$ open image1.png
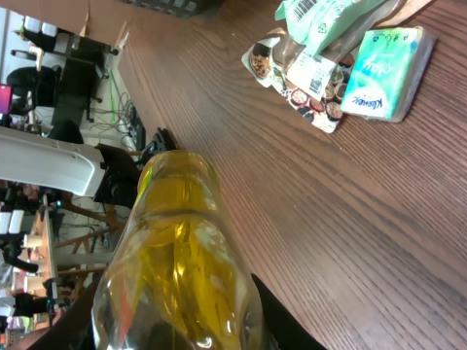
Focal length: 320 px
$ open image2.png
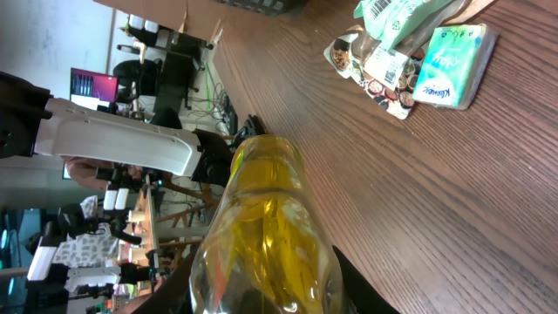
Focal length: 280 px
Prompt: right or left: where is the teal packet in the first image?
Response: right

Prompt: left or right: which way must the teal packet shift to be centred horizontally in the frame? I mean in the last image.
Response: left

